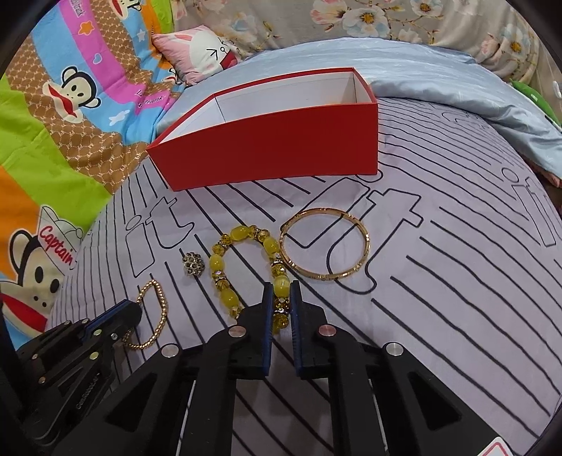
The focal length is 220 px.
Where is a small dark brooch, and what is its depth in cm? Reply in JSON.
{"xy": [194, 268], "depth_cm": 15.0}
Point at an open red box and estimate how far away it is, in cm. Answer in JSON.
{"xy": [274, 147], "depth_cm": 17.0}
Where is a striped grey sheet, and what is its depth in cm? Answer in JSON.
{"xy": [439, 298], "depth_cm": 10.0}
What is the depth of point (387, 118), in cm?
23.2
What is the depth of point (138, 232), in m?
0.210
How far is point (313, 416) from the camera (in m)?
0.083
